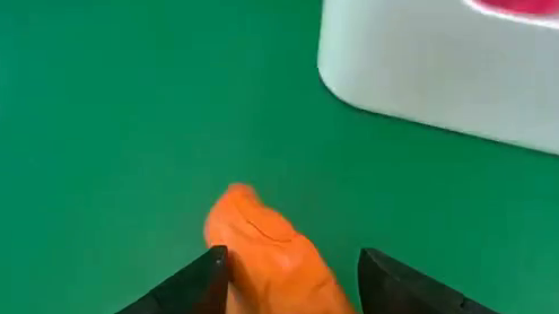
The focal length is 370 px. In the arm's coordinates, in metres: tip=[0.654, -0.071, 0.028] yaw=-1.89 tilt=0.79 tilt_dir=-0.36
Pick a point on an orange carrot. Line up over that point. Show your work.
Orange carrot: at (287, 290)
Spot straight below the gripper: (283, 265)
Offset right in the picture ≈ 0.000 m
Offset up in the picture ≈ -0.009 m
Picture right, in the arm's axes = (cos(yaw), sin(yaw)) = (cos(-1.89), sin(-1.89)) = (-0.314, -0.949)
Picture up, in the arm's axes = (-sin(yaw), cos(yaw)) = (0.949, -0.314)
Move = offset right × picture right + offset up × picture up = 0.000 × (-0.314, -0.949) + (-0.009) × (0.949, -0.314) = (-0.009, 0.003) m
New position = tip + move = (0.654, -0.071) + (-0.009, 0.003) = (0.645, -0.068) m
Distance to move = √((-0.009)² + 0.003²) = 0.009 m
Lined up before moving (within 0.02 m)? 0.009 < 0.02, so yes
